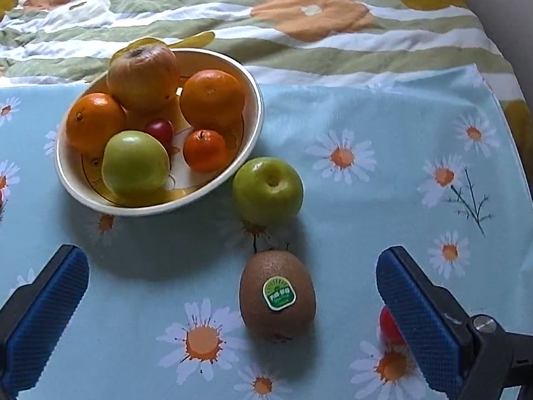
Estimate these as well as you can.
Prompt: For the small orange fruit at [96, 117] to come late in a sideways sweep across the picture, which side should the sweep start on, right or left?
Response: right

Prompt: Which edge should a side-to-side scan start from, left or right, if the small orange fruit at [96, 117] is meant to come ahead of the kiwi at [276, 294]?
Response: left

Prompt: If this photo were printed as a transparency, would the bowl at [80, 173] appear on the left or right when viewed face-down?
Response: right

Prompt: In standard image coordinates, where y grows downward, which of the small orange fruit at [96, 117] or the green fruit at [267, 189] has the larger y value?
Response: the green fruit

